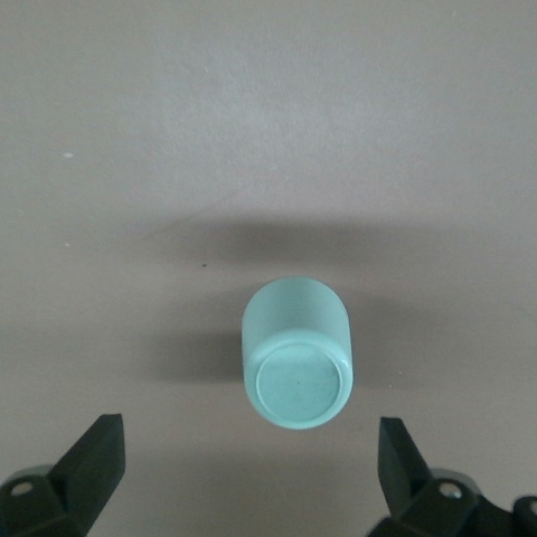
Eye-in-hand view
move needed by the fingertips to reach the light blue cup, gripper frame
Use centimetres. Just the number. Use signs: + is right and up and forward.
Answer: 2, 2, 8
